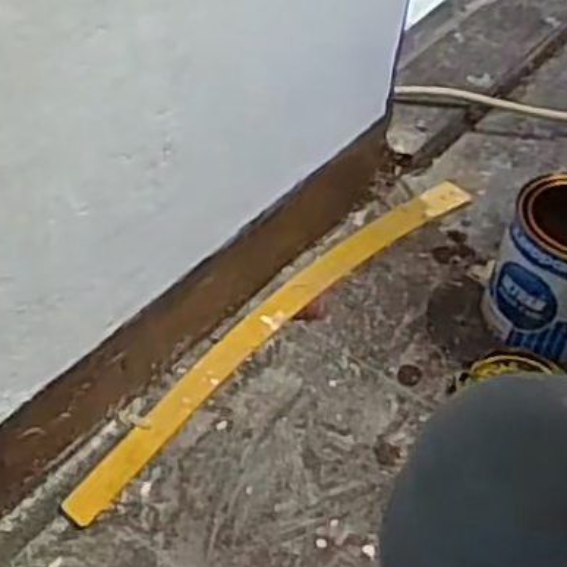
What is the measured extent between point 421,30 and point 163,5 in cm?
69.0

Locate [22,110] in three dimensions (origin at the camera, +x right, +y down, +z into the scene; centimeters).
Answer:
(-13.8, -9.1, 48.1)

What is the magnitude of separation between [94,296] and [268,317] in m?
0.224

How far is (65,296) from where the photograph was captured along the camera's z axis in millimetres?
595

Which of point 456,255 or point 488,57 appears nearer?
point 456,255

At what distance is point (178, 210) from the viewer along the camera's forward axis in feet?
2.133

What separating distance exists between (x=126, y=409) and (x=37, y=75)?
326 mm

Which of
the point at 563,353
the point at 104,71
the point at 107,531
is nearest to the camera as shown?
the point at 104,71

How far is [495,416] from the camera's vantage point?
0.319 m

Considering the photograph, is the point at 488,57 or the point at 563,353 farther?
the point at 488,57

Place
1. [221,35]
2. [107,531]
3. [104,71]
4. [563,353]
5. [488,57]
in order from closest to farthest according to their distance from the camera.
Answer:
[104,71]
[221,35]
[107,531]
[563,353]
[488,57]

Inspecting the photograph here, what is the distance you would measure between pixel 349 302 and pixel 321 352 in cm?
6.5

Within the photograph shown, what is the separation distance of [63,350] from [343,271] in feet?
1.057

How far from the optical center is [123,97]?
546mm

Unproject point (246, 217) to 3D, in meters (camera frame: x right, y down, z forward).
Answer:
(-0.030, -0.053, 0.738)

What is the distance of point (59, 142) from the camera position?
514 millimetres

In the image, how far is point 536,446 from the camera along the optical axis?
0.309 meters

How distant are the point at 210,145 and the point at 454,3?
673 mm

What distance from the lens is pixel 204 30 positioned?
0.575 m

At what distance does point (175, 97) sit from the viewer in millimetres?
584

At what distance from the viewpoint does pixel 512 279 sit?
30.11 inches

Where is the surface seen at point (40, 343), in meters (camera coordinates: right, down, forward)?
(-0.163, 0.040, 0.599)

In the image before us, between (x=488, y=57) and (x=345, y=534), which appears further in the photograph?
(x=488, y=57)
